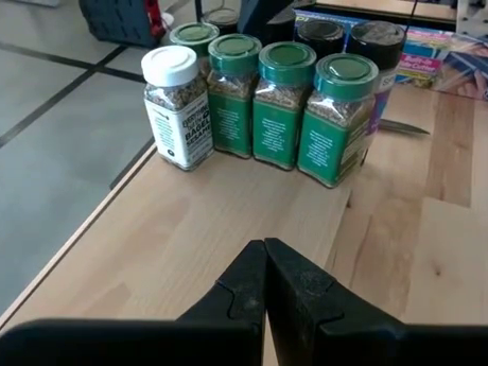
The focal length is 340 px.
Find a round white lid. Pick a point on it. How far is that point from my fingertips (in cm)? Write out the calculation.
Where the fingertips would meet: pixel (260, 254), depth ≈ 11.0 cm
Round white lid: pixel (170, 62), depth ≈ 26.8 cm
Ahead = object depth - fingertip depth = 26.8 - 11.0 = 15.8 cm
Right of the fingertips ≈ -5.6 cm
Down from the fingertips ≈ -12.2 cm
Straight-line distance = √(ahead² + right² + down²) = √(15.8² + (-5.6)² + (-12.2)²) = 20.7 cm
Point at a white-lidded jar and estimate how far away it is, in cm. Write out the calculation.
Location: (175, 93)
Edges: (170, 45), (183, 169)
Apparent span = √((183 - 170)² + (169 - 45)²) = 125 px
Physical span ≈ 10.9 cm
Depth = focal length · physical span / apparent span = 340 · 10.9 / 125 = 29.6 cm
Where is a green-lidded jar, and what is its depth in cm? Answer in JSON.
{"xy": [340, 104], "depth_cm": 25.4}
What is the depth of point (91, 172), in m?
1.55
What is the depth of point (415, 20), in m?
0.58
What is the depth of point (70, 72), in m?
2.16
